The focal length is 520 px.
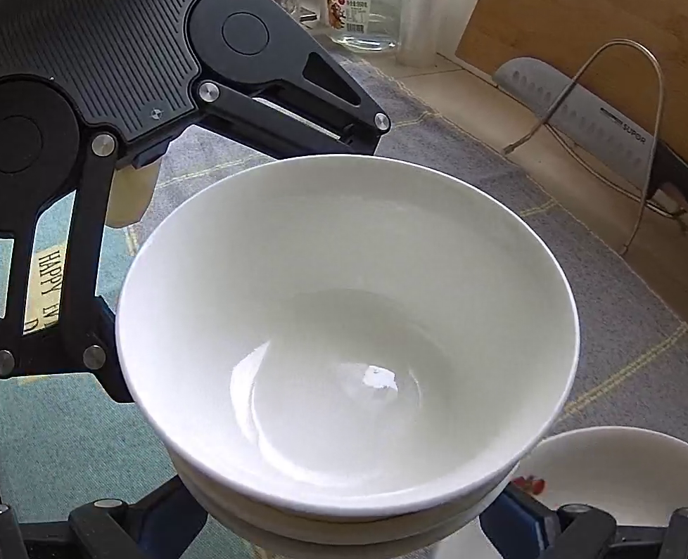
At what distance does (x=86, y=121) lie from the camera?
0.456ft

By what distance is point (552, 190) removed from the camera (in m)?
0.417

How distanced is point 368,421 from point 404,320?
33 mm

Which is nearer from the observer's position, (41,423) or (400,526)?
(400,526)

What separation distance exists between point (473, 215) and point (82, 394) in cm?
23.0

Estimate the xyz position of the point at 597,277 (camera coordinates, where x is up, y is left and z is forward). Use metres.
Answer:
(0.006, -0.180, 0.345)

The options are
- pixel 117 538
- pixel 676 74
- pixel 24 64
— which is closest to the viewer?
pixel 117 538

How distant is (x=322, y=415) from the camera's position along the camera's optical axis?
5.27 inches

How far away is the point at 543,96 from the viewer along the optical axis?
1.353 ft

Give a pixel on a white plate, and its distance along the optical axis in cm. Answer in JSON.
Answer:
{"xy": [643, 479], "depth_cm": 20.8}

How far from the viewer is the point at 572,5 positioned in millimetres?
378

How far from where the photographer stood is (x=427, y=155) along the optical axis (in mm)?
438

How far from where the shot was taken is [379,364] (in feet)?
0.475

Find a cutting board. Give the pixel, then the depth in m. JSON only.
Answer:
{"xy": [685, 57], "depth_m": 0.312}

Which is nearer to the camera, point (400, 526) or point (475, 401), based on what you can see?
point (400, 526)

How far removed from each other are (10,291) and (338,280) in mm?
96

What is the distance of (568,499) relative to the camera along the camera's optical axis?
0.210m

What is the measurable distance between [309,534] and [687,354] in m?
0.319

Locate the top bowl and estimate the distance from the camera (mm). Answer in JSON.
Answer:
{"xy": [348, 331], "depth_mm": 150}

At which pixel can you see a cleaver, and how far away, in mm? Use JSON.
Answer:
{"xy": [629, 134], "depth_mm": 352}

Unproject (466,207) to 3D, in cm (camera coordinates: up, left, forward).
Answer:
(2.0, -3.4, 14.3)
